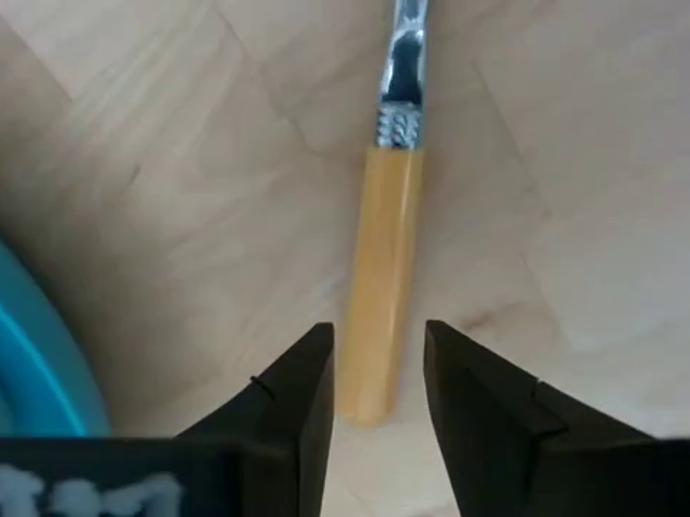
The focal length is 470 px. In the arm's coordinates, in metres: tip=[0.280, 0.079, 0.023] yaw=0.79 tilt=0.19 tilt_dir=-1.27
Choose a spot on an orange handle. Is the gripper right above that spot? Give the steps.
Orange handle: at (383, 263)
Spot straight below the gripper: (379, 281)
Error right in the image: about 0.000 m
Error up in the image: about 0.006 m
Image right, in the arm's axes = (cos(yaw), sin(yaw)) = (cos(0.79), sin(0.79)) = (0.704, 0.710)
Image up, in the arm's axes = (-sin(yaw), cos(yaw)) = (-0.710, 0.704)
Move = error right * image right + error up * image up = 0.000 * (0.704, 0.710) + 0.006 * (-0.710, 0.704) = (-0.004, 0.004) m
Goal = tip + move = (0.280, 0.079) + (-0.004, 0.004) = (0.276, 0.083) m
Distance to move = sqrt((-0.004)^2 + 0.004^2) = 0.006 m
Lined up (within 0.02 m)? 0.006 < 0.02, so yes
